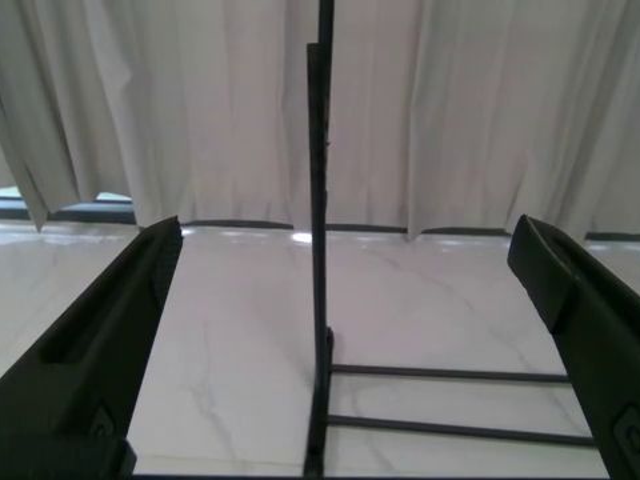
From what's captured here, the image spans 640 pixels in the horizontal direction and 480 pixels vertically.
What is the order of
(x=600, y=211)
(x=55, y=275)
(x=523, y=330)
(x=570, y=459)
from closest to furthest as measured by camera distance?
(x=570, y=459)
(x=523, y=330)
(x=55, y=275)
(x=600, y=211)

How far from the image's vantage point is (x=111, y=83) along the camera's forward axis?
4.203 ft

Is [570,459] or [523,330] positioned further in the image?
[523,330]

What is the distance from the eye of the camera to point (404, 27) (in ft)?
4.13

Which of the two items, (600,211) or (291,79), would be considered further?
(600,211)

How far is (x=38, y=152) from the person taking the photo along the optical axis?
1470 mm

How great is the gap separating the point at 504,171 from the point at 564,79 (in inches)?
12.88

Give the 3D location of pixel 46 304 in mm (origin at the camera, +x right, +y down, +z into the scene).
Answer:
(-786, 186, 1215)

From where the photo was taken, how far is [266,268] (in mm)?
1386

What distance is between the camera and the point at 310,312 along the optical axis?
3.988 feet

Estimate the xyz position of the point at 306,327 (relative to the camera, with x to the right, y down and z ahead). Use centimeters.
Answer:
(-3.7, 23.7, 116.7)

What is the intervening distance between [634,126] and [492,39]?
1.724ft

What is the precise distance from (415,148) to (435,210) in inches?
10.26

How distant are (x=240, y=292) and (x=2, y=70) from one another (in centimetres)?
103.1

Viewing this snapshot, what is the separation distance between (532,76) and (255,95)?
85.6 centimetres

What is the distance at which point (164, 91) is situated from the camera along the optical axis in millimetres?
1365

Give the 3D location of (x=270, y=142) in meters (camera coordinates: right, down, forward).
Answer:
(-0.165, -0.324, 1.434)

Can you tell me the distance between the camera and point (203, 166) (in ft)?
4.96

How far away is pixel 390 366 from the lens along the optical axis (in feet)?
3.47

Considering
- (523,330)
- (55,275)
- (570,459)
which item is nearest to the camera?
(570,459)

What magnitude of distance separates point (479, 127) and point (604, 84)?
0.35 m

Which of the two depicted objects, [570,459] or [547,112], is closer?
[570,459]

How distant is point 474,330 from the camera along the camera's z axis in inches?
46.05
